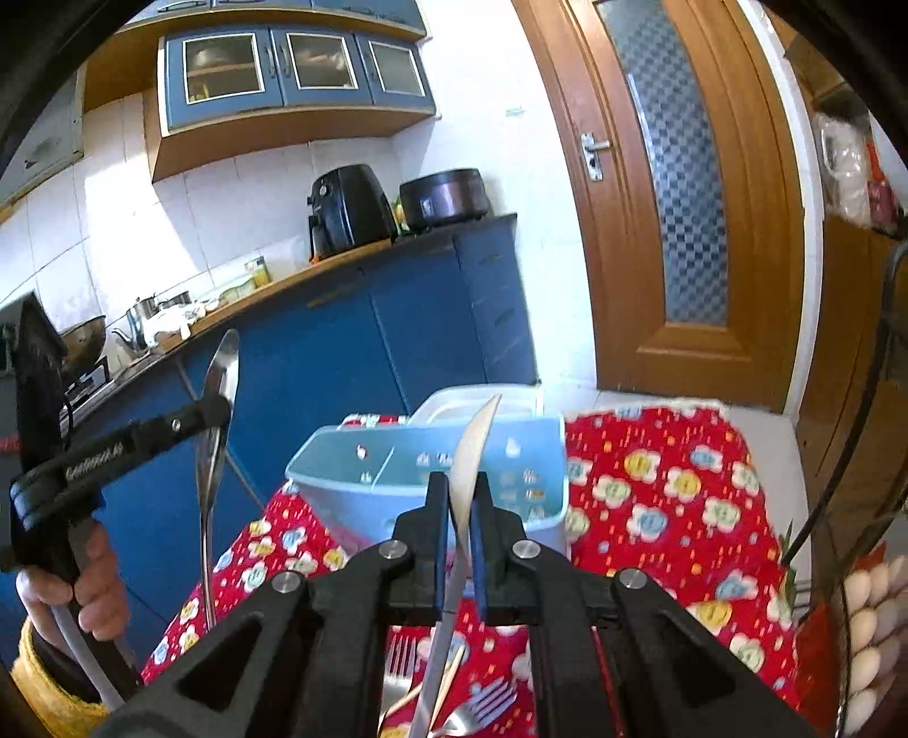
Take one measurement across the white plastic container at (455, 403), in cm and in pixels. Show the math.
True size ≈ 13.3 cm
Edge pixels: (420, 406), (542, 400)
Apparent size = √((542 - 420)² + (406 - 400)²) = 122 px
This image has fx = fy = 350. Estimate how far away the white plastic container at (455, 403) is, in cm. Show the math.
Depth = focal length · true size / apparent size = 350 · 13.3 / 122 = 38.2 cm
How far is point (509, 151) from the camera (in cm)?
110.8
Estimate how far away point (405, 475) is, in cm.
27.1
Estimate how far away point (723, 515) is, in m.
0.231
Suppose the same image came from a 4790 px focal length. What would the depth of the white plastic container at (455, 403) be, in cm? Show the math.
Depth = focal length · true size / apparent size = 4790 · 13.3 / 122 = 522.2 cm
